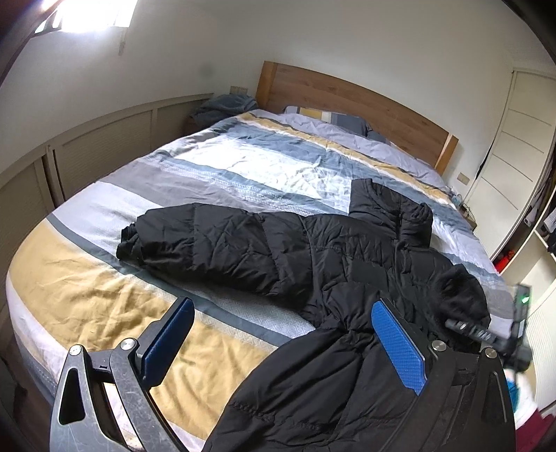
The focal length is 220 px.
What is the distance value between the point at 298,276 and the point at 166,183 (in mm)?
437

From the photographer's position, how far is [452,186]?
5.622ft

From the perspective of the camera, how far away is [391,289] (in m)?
0.395

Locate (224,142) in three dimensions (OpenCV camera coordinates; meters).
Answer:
(-0.234, -0.368, 0.877)

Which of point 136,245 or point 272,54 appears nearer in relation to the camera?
point 136,245

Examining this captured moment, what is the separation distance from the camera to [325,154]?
3.543 ft

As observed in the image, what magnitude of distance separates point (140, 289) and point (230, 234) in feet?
0.604

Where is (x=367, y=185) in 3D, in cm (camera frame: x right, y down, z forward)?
(27.5, -12.9, 61.9)

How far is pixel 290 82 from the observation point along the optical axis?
154.5 centimetres

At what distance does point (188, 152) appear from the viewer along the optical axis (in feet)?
2.387

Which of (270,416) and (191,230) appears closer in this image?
(270,416)

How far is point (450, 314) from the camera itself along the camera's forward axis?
0.815 feet

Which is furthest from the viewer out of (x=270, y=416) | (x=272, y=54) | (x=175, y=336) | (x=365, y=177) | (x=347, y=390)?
(x=272, y=54)

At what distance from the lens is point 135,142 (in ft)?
3.647

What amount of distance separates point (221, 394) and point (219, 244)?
0.227 meters

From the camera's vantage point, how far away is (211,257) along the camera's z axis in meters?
0.308

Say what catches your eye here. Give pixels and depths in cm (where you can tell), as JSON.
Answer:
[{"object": "striped bed", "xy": [86, 300]}, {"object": "hood", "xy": [386, 204], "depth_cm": 57.9}, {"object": "raised sleeve", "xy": [460, 296], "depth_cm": 23.8}, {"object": "black puffer jacket", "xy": [314, 250], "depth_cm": 41.6}, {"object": "wooden headboard", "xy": [348, 100], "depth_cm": 153.4}]

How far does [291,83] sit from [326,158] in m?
1.015
